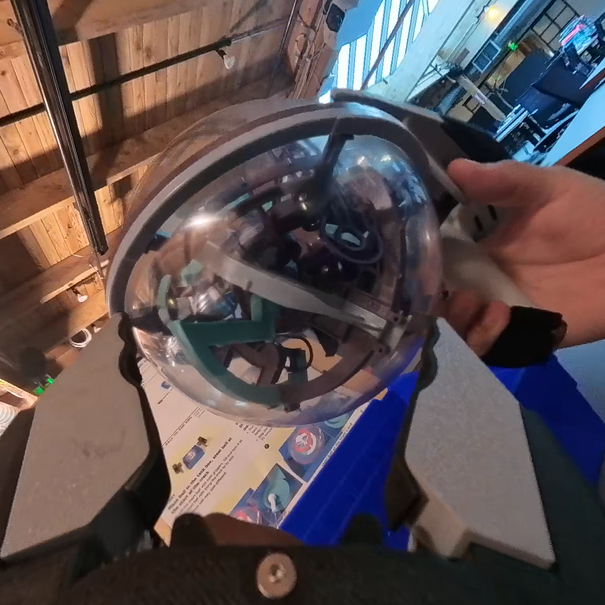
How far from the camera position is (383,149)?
0.13 meters

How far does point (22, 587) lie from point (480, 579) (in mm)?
70

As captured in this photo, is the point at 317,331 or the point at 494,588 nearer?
the point at 494,588

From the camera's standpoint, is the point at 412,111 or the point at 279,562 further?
the point at 412,111

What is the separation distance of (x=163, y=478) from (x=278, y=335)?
0.07 meters

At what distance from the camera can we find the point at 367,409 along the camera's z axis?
0.43m

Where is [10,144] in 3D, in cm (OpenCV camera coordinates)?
(-223.0, -117.6, 257.6)

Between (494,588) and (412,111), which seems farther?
(412,111)

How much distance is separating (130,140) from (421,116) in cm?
404.4

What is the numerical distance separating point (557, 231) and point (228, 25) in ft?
14.20

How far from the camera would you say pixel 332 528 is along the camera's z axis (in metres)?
0.35

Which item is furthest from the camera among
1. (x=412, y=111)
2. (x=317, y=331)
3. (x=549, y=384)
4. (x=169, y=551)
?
(x=549, y=384)

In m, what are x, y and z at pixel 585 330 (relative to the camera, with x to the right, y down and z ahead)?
(0.155, 0.017, 0.199)

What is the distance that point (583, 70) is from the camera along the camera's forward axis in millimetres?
4283

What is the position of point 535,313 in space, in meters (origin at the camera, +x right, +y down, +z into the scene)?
(0.118, 0.008, 0.183)

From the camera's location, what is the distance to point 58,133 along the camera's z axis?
2.31 meters

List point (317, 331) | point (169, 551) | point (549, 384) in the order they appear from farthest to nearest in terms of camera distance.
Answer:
point (549, 384) > point (317, 331) > point (169, 551)

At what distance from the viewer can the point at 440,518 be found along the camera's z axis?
60mm

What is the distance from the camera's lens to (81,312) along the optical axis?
4788mm

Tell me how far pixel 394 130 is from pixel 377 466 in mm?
376

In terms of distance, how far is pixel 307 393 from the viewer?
0.14m

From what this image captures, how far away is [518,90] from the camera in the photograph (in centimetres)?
516.8

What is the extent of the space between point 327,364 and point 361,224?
0.184ft
